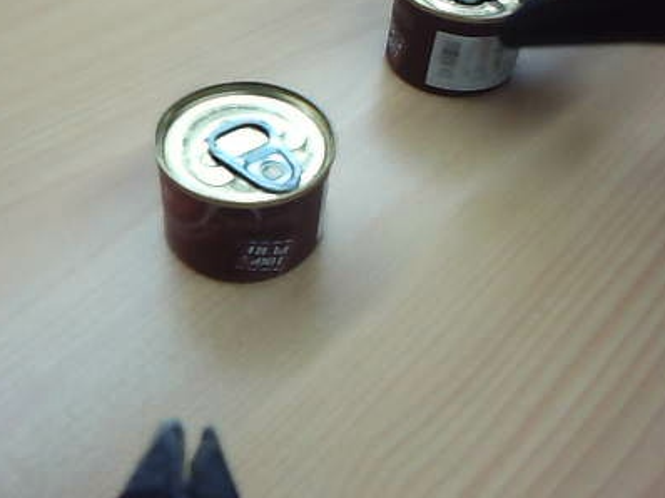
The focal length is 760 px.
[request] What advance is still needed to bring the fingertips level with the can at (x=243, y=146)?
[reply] around 136 millimeters
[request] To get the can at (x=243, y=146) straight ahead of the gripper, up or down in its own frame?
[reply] down
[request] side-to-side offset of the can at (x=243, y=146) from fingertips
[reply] right 2 millimeters
